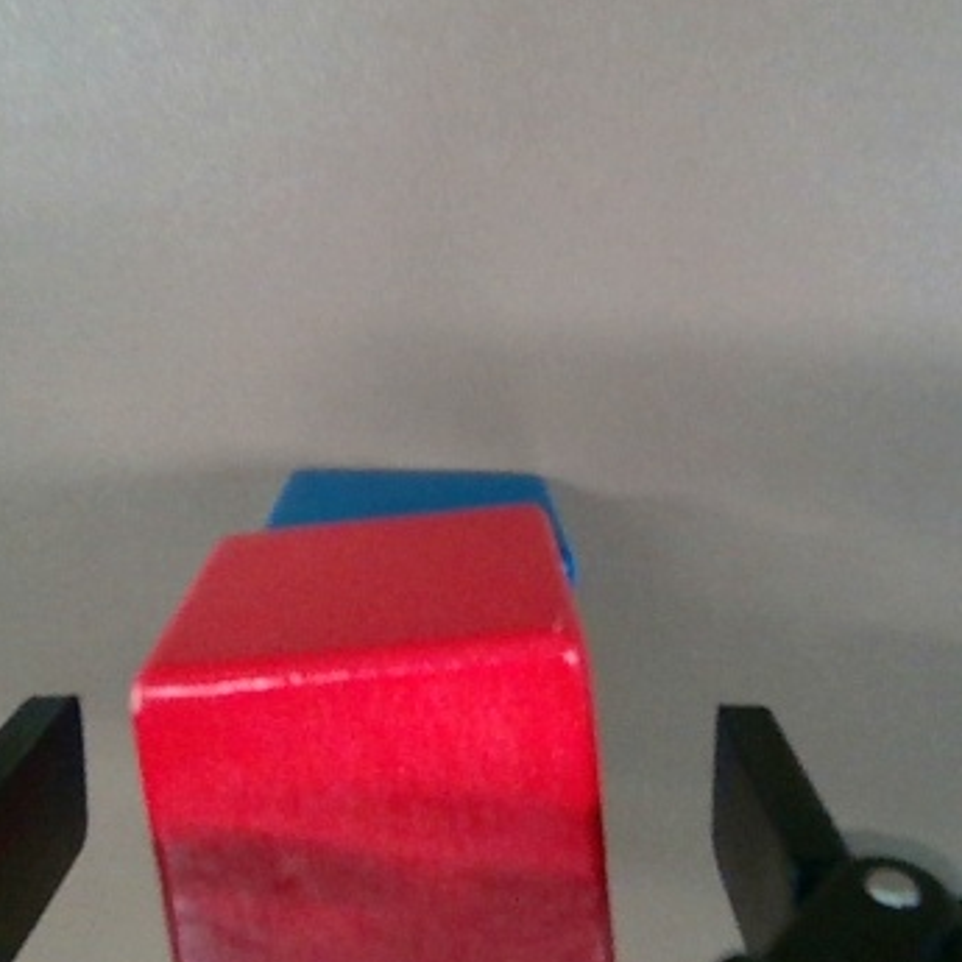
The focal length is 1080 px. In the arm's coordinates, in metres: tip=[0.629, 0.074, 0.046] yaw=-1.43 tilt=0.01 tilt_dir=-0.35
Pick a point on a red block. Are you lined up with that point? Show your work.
Red block: pixel (366, 731)
Where the gripper would land: (410, 731)
Error right in the picture ≈ -0.003 m
Error up in the picture ≈ 0.018 m
Picture right, in the arm's axes = (cos(yaw), sin(yaw)) = (cos(-1.43), sin(-1.43)) = (0.140, -0.990)
Picture up, in the arm's axes = (-sin(yaw), cos(yaw)) = (0.990, 0.140)
Move = error right × picture right + error up × picture up = -0.003 × (0.140, -0.990) + 0.018 × (0.990, 0.140) = (0.017, 0.005) m
Target = tip + move = (0.629, 0.074) + (0.017, 0.005) = (0.646, 0.079) m
Distance to move = √(0.017² + 0.005²) = 0.018 m
Lined up (within 0.02 m)? 0.018 < 0.02, so yes
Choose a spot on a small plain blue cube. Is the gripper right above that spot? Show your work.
Small plain blue cube: pixel (322, 494)
Where the gripper would land: (410, 731)
Error right in the picture ≈ -0.016 m
Error up in the picture ≈ 0.028 m
Picture right, in the arm's axes = (cos(yaw), sin(yaw)) = (cos(-1.43), sin(-1.43)) = (0.140, -0.990)
Picture up, in the arm's axes = (-sin(yaw), cos(yaw)) = (0.990, 0.140)
Move = error right × picture right + error up × picture up = -0.016 × (0.140, -0.990) + 0.028 × (0.990, 0.140) = (0.025, 0.020) m
Target = tip + move = (0.629, 0.074) + (0.025, 0.020) = (0.654, 0.094) m
Distance to move = √(0.025² + 0.020²) = 0.032 m
Lined up (within 0.02 m)? 0.032 ≥ 0.02, so no
